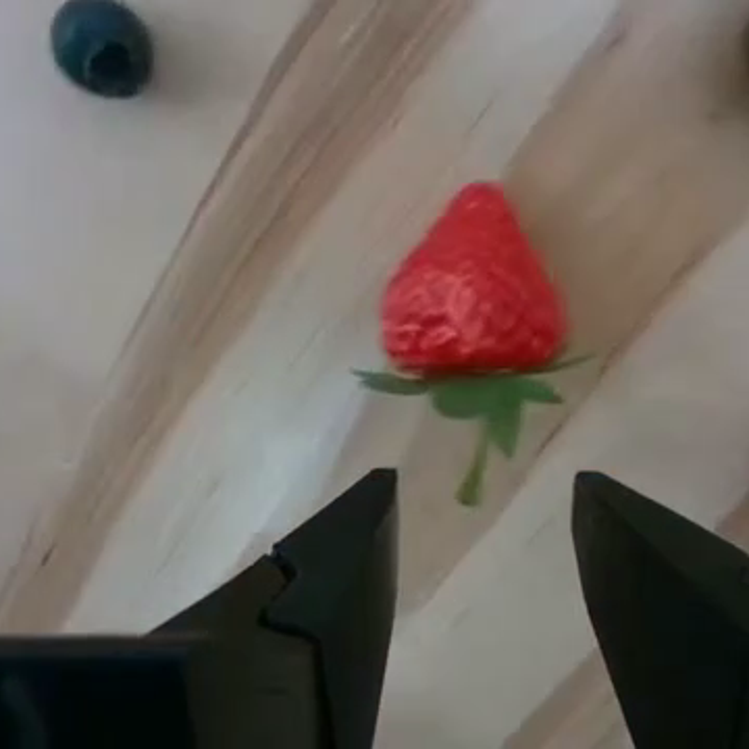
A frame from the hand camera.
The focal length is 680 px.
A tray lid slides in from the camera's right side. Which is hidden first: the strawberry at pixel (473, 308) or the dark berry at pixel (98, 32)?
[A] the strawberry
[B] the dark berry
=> A
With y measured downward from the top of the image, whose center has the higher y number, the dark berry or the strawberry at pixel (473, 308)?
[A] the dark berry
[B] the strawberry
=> B
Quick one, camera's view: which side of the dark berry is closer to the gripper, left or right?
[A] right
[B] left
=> A
